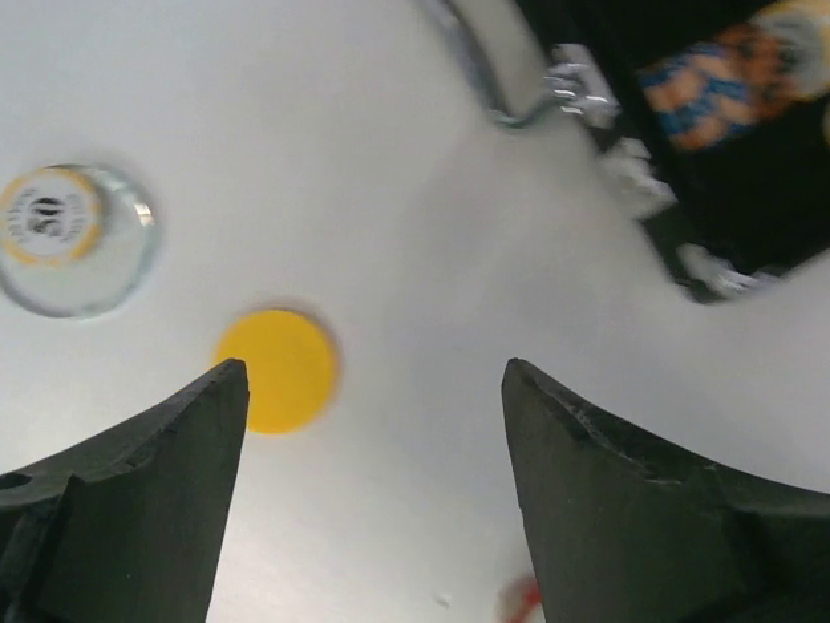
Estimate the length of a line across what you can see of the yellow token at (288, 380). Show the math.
Physical size: about 5.0 cm
Endpoints: (252, 312), (310, 421)
Size in pixels = sqrt((310 - 252)^2 + (421 - 312)^2) = 123 px
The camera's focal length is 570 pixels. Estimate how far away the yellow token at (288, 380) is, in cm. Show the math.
Depth = focal length * physical size / size in pixels = 570 * 5.0 / 123 = 23.2 cm
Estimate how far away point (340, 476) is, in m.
0.231
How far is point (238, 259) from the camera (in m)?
0.238
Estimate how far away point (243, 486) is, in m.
0.229
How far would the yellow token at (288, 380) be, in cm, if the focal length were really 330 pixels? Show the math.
Depth = focal length * physical size / size in pixels = 330 * 5.0 / 123 = 13.4 cm
